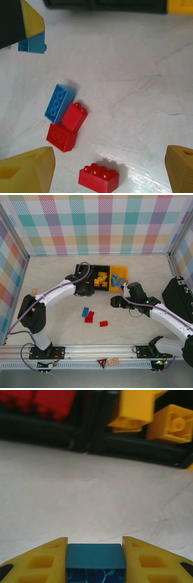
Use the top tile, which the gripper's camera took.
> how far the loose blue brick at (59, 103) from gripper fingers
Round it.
~21 centimeters.
